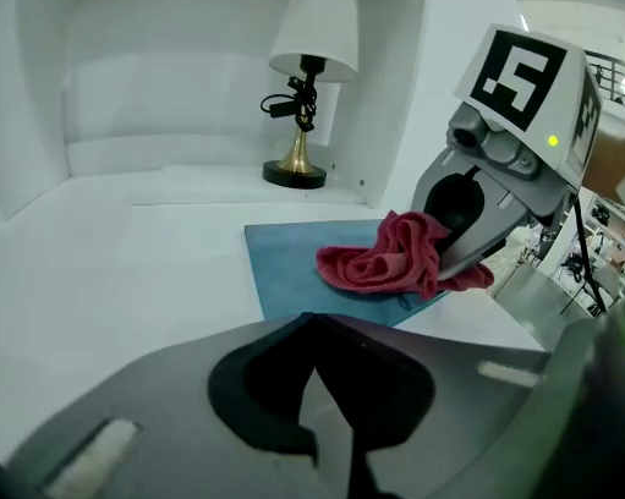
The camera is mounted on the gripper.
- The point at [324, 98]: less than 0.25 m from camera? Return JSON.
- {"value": false}
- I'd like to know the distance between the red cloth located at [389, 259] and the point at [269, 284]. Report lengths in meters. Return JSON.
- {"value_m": 0.088}
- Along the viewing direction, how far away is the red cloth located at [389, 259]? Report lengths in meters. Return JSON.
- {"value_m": 0.124}
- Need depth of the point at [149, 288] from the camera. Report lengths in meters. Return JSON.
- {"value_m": 0.108}
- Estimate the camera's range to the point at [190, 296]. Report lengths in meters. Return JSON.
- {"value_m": 0.113}
